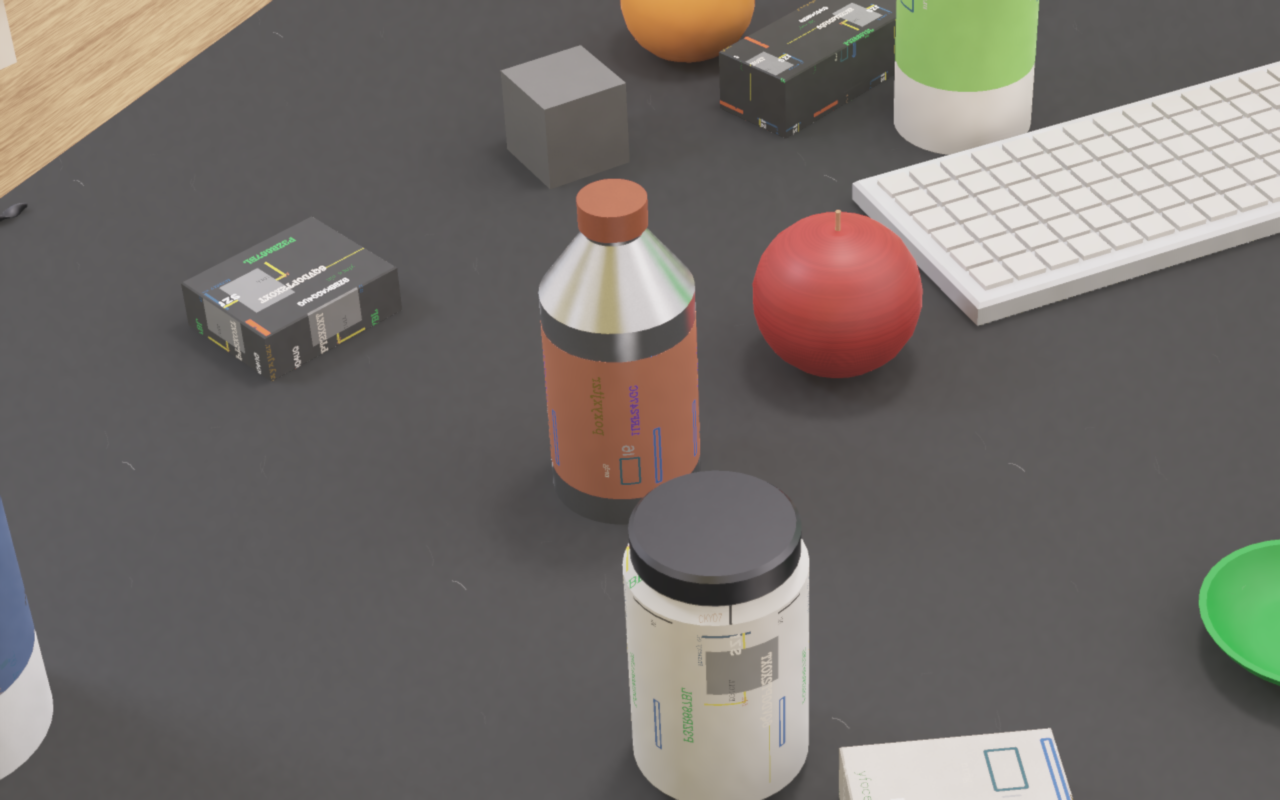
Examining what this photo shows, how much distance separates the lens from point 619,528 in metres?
1.095

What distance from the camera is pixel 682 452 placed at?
42.81 inches

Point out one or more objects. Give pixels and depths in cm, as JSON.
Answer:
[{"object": "block", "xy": [565, 116], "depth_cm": 130.2}, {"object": "bottle", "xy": [618, 358], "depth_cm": 104.1}]

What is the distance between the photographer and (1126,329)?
1.200 metres

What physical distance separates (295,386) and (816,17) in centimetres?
39.4

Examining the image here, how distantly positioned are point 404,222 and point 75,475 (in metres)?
0.249

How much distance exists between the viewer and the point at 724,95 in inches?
54.11

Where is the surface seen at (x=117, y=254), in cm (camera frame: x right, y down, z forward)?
(-27.6, -7.7, 128.9)

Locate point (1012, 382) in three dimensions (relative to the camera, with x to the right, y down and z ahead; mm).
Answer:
(179, -8, 1169)

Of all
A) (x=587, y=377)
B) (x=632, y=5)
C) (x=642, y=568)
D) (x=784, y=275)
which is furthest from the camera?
(x=632, y=5)

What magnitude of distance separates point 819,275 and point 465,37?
0.412m

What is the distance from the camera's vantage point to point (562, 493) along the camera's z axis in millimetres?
1107

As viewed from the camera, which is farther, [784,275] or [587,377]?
[784,275]

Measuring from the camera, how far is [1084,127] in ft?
4.329

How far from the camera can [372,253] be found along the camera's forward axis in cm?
123.1

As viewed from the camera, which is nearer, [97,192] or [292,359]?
[292,359]

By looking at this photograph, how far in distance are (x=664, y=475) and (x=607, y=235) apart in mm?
122

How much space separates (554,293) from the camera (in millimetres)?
1046
